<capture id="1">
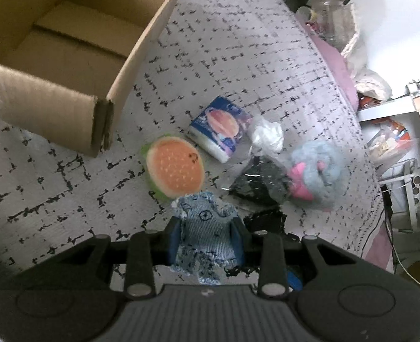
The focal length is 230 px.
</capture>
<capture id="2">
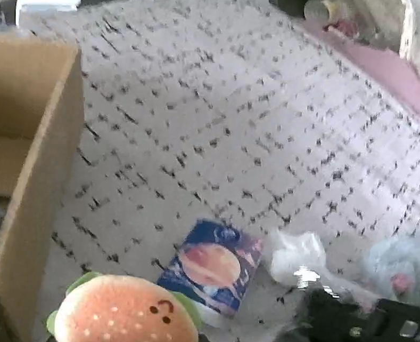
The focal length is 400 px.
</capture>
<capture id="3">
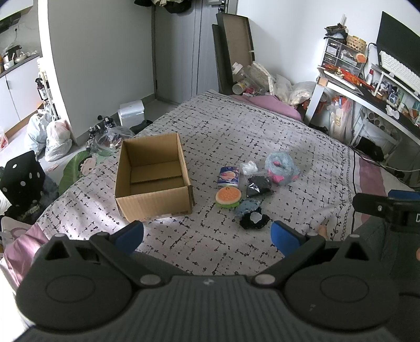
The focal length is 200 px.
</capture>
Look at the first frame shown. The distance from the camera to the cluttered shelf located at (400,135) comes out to 26 inches.
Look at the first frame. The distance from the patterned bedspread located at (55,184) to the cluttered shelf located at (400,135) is 41 inches.
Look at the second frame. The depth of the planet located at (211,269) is 9 inches.
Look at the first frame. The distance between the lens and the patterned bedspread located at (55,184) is 6 inches.
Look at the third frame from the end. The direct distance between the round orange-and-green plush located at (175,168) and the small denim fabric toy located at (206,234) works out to 3 inches.
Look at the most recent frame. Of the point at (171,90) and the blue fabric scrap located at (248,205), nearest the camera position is the blue fabric scrap located at (248,205).
